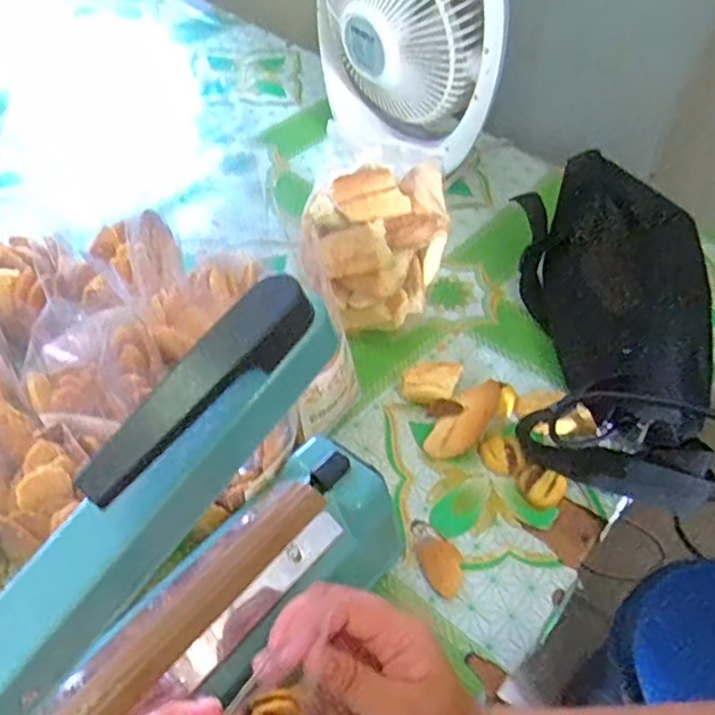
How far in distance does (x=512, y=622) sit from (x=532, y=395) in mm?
186

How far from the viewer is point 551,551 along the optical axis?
45.9cm

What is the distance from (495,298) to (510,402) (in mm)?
134

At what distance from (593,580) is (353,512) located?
0.78 meters

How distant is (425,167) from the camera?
51.2 cm

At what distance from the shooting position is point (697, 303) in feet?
1.81

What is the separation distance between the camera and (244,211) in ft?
2.29

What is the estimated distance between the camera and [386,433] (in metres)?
0.53

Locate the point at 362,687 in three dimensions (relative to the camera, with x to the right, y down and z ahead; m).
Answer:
(0.002, 0.149, 0.297)

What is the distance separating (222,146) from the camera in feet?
2.54

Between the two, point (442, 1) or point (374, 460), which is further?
point (442, 1)

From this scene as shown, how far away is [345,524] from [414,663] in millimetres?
103

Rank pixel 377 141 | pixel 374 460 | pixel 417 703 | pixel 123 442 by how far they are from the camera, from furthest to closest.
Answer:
1. pixel 377 141
2. pixel 374 460
3. pixel 417 703
4. pixel 123 442

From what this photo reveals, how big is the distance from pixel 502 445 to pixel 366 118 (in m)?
0.44

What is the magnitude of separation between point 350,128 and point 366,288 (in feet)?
1.03

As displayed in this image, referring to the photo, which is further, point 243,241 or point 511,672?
point 243,241

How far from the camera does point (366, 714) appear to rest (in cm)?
29.7

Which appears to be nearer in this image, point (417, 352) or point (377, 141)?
point (417, 352)

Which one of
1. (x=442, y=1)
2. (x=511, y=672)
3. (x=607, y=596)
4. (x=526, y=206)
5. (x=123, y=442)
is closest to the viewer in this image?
(x=123, y=442)

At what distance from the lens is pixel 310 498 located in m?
0.39

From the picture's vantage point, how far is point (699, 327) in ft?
1.82

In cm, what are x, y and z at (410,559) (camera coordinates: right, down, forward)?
(3.6, 13.9, 45.1)

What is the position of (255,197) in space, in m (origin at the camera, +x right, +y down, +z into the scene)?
(-0.110, -0.173, 0.711)
